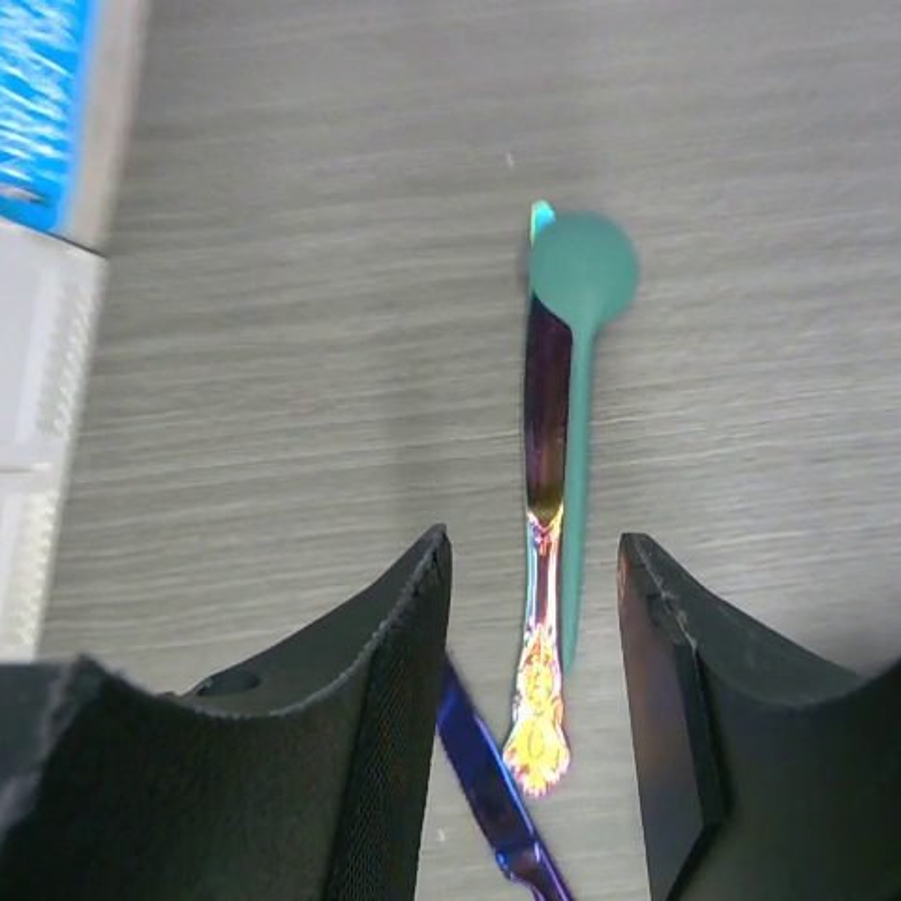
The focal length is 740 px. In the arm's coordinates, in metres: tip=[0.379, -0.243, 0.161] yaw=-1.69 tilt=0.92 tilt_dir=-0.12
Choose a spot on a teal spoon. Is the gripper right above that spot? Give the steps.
Teal spoon: pixel (582, 258)
Where the gripper would land: (542, 516)
Offset right in the picture ≈ 0.015 m
Offset up in the picture ≈ 0.096 m
Picture right, in the arm's axes = (cos(yaw), sin(yaw)) = (cos(-1.69), sin(-1.69)) = (-0.119, -0.993)
Picture up, in the arm's axes = (-sin(yaw), cos(yaw)) = (0.993, -0.119)
Move = offset right · picture right + offset up · picture up = 0.015 · (-0.119, -0.993) + 0.096 · (0.993, -0.119) = (0.094, -0.026) m
Target = tip + move = (0.379, -0.243) + (0.094, -0.026) = (0.473, -0.269) m
Length of the move = √(0.094² + (-0.026)²) = 0.098 m
Lined up (within 0.02 m)? 0.098 ≥ 0.02, so no
